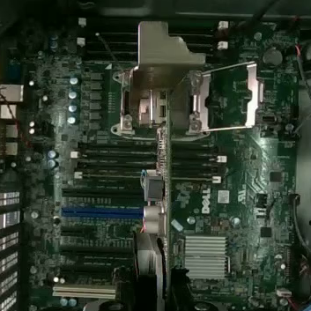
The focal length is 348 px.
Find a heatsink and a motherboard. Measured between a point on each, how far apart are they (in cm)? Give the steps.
Heatsink: at (206, 256), depth: about 35.4 cm
Motherboard: at (239, 194), depth: about 35.6 cm
Offset across the image: about 7.2 cm
Depth offset = 35.6 - 35.4 = 0.2 cm
Distance = sqrt(offset across the image^2 + depth offset^2) = sqrt(7.2^2 + 0.2^2) = 7.2 cm
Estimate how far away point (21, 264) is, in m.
0.365
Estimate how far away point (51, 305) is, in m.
0.364
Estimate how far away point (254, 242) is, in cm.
35.5
